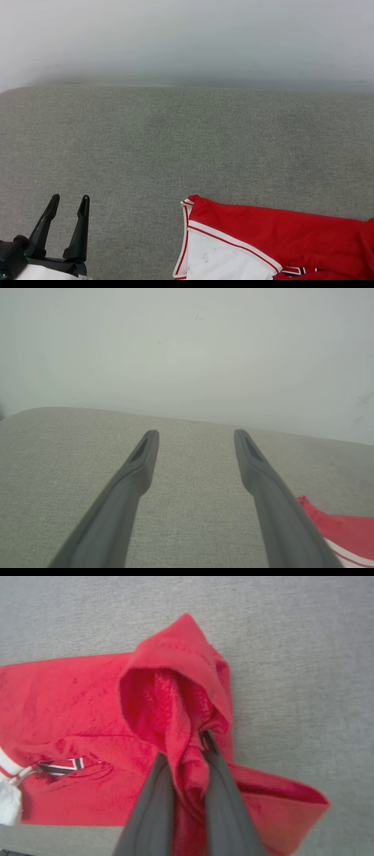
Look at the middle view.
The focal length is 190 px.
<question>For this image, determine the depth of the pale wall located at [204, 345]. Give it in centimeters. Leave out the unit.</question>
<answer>60.6</answer>
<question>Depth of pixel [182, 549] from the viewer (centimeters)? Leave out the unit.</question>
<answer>21.5</answer>
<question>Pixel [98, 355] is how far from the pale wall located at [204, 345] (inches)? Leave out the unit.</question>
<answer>13.4</answer>
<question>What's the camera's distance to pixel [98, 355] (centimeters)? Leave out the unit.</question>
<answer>62.2</answer>
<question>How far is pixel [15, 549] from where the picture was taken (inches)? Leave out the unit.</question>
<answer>7.7</answer>
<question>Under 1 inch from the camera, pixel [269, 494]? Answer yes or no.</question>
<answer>No.</answer>
